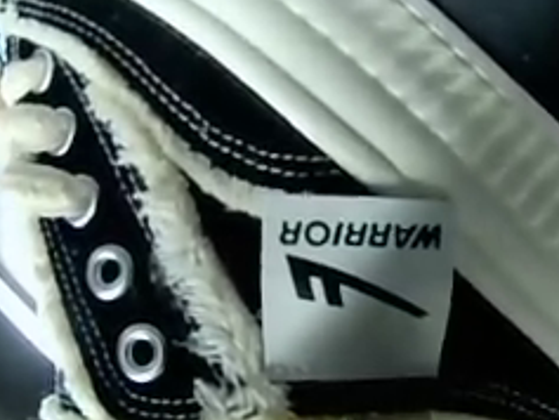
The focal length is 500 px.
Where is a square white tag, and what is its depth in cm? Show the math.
Pixel: (354, 265)
Opposite edges: (262, 286), (451, 286)
Size in pixels = 451 - 262 = 189 px
True size ≈ 3.6 cm
Depth = focal length × true size / size in pixels = 500 × 3.6 / 189 = 9.5 cm
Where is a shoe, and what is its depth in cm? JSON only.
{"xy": [218, 57], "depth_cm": 8.7}
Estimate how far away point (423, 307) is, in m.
0.093
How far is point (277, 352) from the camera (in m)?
0.093
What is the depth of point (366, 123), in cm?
8.7
